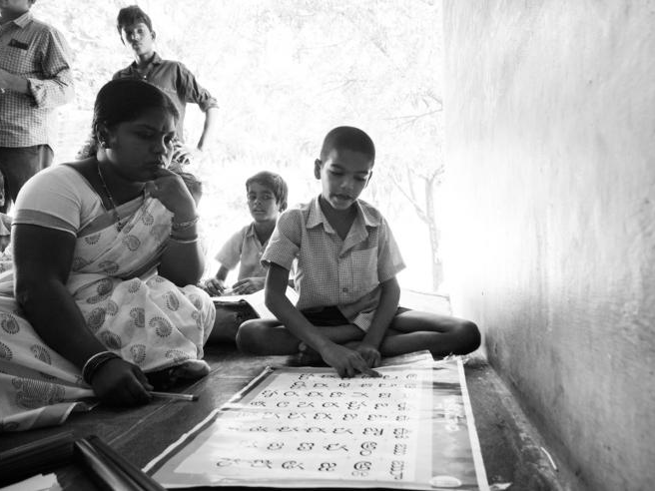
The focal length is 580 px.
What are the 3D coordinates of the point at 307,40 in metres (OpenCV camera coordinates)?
(-0.24, -2.38, 6.68)

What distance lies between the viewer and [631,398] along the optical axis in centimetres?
73

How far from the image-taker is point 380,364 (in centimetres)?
196

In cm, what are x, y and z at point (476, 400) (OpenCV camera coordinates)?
(40, 41, 153)

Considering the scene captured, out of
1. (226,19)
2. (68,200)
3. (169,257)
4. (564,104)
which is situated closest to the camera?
(564,104)

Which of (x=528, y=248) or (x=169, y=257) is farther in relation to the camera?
(x=169, y=257)

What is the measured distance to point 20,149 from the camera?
3.03 meters

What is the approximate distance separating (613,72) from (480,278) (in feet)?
4.95

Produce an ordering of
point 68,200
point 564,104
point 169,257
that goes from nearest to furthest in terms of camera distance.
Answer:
point 564,104
point 68,200
point 169,257

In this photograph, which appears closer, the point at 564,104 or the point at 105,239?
the point at 564,104

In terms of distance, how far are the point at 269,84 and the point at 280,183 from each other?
10.6 ft

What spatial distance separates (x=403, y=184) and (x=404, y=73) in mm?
1625

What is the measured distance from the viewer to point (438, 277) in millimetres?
7442

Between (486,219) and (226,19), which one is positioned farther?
(226,19)

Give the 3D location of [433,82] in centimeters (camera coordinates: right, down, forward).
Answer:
(115, -176, 621)

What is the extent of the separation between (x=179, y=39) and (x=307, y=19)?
1509 millimetres

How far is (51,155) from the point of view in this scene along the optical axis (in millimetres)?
3235

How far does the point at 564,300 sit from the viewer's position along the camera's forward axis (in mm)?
1022

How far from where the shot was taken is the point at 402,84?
6.31 meters

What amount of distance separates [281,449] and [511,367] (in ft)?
2.55

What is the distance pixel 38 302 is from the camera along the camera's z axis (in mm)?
1576

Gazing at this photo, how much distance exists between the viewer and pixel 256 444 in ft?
3.71

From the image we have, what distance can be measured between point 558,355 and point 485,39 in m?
1.18
